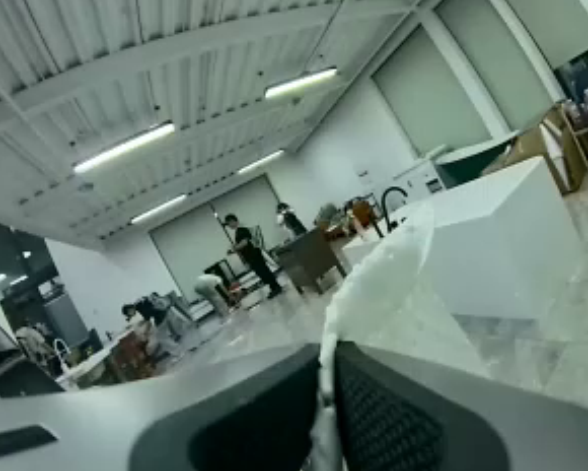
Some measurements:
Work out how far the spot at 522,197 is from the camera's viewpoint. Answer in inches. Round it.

48 in

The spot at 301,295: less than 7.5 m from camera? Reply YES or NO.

YES

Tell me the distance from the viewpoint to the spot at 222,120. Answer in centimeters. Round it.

449 cm

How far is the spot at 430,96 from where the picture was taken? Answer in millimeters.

4241 mm

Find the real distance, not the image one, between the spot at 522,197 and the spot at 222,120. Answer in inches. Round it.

167 in

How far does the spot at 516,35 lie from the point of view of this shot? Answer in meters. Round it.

2.64 m

